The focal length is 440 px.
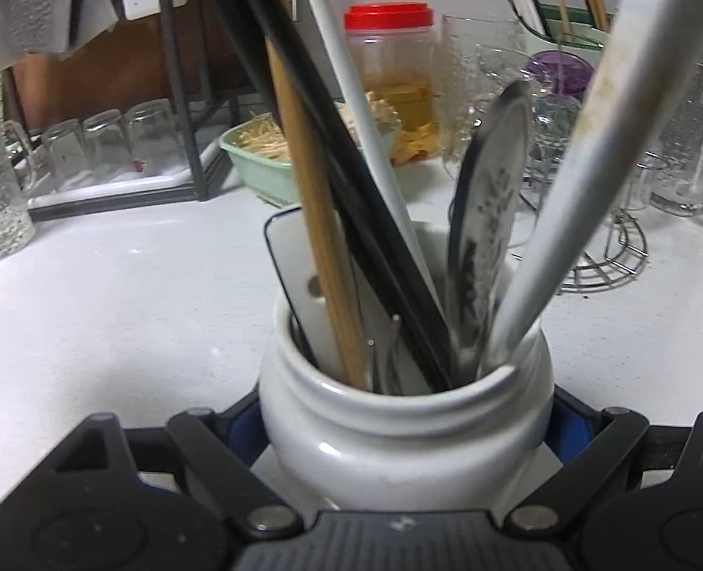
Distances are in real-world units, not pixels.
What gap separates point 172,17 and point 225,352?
0.28m

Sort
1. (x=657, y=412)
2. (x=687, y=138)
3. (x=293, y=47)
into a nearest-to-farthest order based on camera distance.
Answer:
(x=293, y=47)
(x=657, y=412)
(x=687, y=138)

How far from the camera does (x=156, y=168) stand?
448 mm

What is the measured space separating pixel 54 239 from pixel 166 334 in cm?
24.7

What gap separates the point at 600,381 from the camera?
0.729 ft

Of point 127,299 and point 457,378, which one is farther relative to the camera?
point 127,299

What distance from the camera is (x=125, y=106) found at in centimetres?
44.6

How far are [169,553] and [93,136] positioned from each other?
20.18 inches

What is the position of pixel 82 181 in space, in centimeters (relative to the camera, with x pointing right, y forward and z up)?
(-32.9, 46.0, 12.1)

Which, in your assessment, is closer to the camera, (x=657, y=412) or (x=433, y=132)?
(x=657, y=412)

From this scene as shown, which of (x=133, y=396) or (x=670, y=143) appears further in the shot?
(x=670, y=143)

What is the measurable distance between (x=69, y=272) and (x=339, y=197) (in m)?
0.38

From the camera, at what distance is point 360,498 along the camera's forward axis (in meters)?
0.08

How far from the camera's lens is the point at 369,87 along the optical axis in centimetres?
41.6

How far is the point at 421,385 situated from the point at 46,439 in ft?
0.83

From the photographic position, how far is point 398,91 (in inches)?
16.01

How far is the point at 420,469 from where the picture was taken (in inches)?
3.15

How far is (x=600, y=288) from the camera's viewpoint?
0.28 m

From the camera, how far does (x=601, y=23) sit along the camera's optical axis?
1.129 ft

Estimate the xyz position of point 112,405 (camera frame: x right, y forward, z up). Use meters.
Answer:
(-0.148, 0.239, -0.073)

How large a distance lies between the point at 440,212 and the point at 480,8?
0.27 meters

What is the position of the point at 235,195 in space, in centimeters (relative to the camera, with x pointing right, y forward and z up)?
(-11.6, 42.8, 8.8)

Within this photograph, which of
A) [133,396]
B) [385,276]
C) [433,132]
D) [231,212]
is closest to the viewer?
[385,276]
